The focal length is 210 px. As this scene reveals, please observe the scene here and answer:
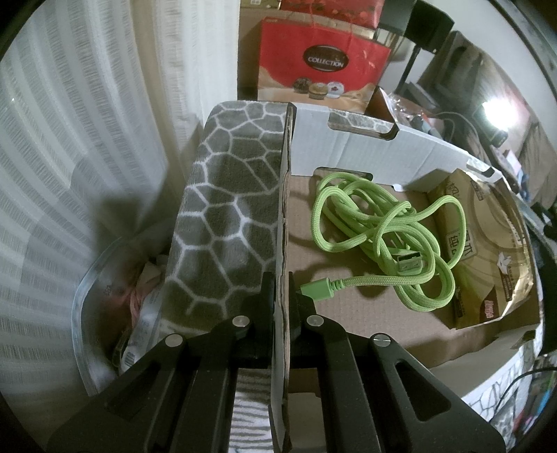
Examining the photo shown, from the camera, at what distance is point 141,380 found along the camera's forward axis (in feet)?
0.14

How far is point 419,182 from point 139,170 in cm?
36.0

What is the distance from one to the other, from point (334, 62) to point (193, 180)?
0.49m

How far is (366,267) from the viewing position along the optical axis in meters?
0.14

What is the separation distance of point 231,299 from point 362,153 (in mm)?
139

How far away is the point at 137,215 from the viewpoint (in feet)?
1.07

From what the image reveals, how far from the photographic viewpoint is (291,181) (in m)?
0.17

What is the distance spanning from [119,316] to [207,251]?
0.39 m

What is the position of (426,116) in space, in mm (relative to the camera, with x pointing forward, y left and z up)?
(596, -573, 419)

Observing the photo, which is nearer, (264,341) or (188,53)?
(264,341)

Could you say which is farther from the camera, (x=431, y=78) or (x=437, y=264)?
(x=431, y=78)

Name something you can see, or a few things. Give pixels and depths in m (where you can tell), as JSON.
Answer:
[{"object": "shallow cardboard box", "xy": [369, 146], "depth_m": 0.141}, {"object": "braided lime-green USB cable", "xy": [379, 240]}]

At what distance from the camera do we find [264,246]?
0.14 meters

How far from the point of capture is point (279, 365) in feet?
0.20

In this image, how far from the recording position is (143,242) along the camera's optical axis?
369 millimetres

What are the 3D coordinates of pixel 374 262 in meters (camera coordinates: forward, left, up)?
(0.138, -0.068, -0.026)

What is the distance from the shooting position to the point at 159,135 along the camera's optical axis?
26.7 centimetres

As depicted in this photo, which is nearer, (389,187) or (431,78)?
(389,187)
